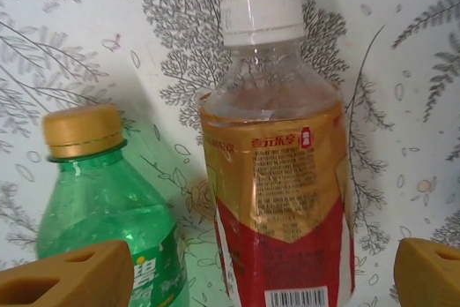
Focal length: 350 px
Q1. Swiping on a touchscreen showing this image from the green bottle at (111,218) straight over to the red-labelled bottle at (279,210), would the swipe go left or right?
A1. Right.

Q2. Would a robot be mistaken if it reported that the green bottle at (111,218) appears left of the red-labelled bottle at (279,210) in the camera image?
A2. No.

